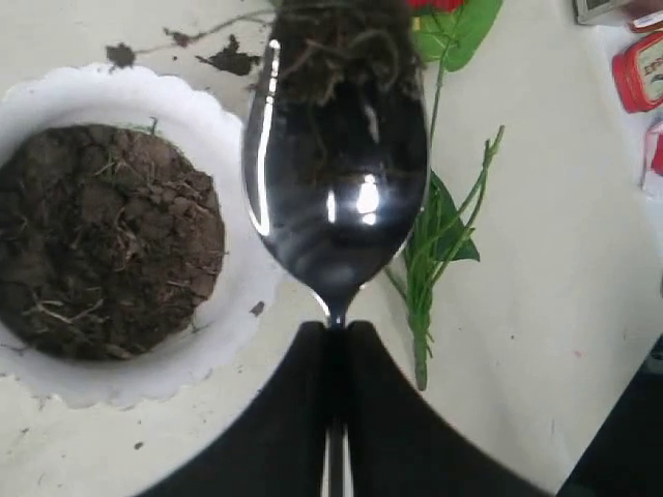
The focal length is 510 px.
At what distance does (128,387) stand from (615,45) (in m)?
0.656

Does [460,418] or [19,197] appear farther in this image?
[460,418]

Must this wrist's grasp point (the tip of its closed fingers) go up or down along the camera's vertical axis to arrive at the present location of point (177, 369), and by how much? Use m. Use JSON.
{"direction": "down", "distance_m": 0.023}

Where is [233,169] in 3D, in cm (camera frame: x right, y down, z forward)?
(-4.3, -2.5, 22.9)

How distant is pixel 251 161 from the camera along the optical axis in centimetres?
10.6

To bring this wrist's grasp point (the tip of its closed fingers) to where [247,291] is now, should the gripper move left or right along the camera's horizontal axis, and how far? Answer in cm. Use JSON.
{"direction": "left", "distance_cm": 3.7}

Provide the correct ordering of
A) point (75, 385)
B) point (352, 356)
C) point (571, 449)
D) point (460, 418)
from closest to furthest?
point (352, 356) → point (75, 385) → point (460, 418) → point (571, 449)

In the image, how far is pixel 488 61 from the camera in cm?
46.0

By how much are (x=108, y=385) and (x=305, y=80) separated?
0.137m

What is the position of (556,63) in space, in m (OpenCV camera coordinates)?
(0.232, -0.166, 0.527)

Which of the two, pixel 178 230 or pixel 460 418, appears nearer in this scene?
pixel 178 230

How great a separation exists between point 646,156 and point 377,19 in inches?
25.03

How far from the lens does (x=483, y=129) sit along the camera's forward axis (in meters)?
0.443

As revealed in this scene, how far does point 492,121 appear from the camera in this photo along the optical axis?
0.452 metres

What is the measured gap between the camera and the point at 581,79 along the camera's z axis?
554 millimetres

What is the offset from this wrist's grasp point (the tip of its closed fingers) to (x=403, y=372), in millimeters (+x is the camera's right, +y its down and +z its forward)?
(51, 73, 246)

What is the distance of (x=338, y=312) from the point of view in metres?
0.111

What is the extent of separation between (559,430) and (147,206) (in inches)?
16.08

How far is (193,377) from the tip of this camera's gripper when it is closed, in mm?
94

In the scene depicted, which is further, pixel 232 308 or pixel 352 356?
pixel 232 308

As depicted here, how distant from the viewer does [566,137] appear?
20.53 inches

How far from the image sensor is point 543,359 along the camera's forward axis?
1.477 feet

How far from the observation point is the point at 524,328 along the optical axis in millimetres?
441

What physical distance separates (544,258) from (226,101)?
0.323 meters

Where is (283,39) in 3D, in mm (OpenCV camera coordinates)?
(-9, -36, 99)

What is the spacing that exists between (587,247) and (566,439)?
0.186 m

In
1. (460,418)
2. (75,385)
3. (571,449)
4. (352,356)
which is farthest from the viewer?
(571,449)
